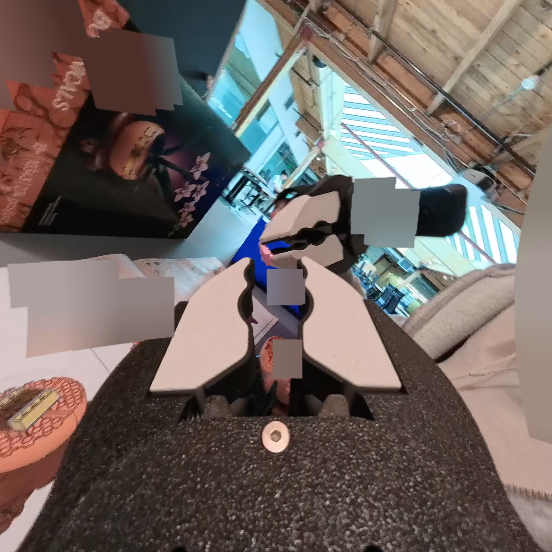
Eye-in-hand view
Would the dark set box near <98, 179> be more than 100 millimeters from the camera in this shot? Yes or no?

Yes.

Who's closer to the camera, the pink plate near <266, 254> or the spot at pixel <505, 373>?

The pink plate near <266, 254>.

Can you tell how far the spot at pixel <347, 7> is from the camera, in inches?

123.2 inches.

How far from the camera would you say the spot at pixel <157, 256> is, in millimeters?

324 millimeters.

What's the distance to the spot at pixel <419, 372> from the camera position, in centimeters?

6.6 centimeters.

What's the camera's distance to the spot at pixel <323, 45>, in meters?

3.762 meters.

